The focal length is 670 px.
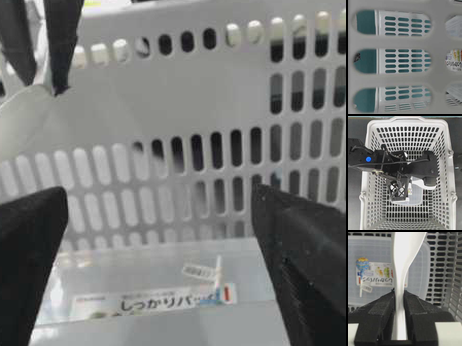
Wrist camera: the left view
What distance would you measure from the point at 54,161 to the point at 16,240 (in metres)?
0.27

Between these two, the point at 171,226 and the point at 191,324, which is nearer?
the point at 191,324

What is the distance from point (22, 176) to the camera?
400 millimetres

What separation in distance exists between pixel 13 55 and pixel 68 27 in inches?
1.02

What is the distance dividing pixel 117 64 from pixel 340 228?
0.25 m

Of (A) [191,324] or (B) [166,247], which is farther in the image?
(B) [166,247]

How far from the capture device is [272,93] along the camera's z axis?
0.38 m

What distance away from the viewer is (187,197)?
0.41m

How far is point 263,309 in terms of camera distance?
23.7 centimetres

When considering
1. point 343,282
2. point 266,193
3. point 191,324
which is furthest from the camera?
point 191,324

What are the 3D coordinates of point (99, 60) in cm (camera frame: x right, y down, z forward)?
(-3.9, -5.9, 35.1)

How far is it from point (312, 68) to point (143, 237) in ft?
0.50

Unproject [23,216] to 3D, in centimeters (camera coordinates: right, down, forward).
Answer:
(-2.8, 0.8, 12.2)

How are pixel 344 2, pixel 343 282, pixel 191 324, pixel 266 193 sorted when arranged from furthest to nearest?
pixel 344 2 → pixel 191 324 → pixel 266 193 → pixel 343 282

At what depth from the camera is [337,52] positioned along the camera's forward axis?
0.36 m

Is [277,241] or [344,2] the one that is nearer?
[277,241]

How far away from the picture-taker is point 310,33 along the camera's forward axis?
1.128 feet

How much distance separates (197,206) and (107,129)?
80 mm

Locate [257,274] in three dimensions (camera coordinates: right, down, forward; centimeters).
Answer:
(5.1, 6.2, 40.9)

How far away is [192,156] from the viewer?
388 millimetres

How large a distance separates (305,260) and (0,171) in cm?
31.4

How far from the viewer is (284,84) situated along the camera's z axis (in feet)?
1.17

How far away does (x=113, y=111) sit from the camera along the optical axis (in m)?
0.37
